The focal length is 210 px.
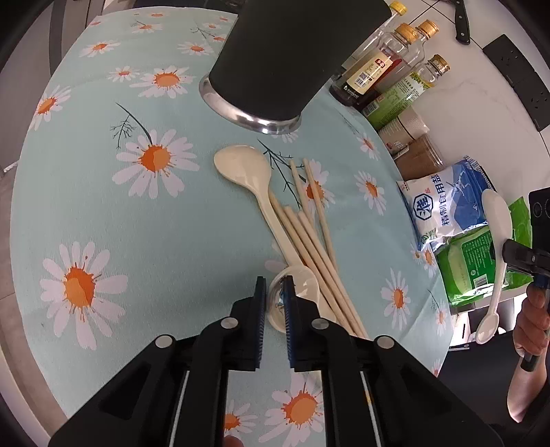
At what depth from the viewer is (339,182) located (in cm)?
21.0

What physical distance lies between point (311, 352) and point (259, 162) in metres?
0.128

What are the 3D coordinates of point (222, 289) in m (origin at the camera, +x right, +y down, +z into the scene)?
(-0.032, 0.035, 0.119)

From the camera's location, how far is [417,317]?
0.208 metres

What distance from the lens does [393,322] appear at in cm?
18.1

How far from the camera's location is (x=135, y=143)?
11.9 centimetres

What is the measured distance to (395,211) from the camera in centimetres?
25.6

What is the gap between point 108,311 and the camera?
81mm

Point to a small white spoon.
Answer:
(302, 285)

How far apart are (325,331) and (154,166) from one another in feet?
0.454

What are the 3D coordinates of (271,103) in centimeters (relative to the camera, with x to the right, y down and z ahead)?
(-0.5, -11.1, 16.2)

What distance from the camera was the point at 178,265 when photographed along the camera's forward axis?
0.364 feet

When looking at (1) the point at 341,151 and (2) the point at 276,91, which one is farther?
(1) the point at 341,151

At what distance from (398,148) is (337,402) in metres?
0.368

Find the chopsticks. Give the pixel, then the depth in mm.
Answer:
[309,240], 160 mm

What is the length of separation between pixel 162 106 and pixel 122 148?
56 millimetres

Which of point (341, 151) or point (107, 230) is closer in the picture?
point (107, 230)

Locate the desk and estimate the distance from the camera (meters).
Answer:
(103, 206), 0.096 meters

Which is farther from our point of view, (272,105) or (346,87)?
(346,87)

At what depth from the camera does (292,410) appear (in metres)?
0.106

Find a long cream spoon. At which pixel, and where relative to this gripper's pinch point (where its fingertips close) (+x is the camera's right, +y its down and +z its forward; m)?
(247,172), offset (-0.020, -0.075, 0.012)
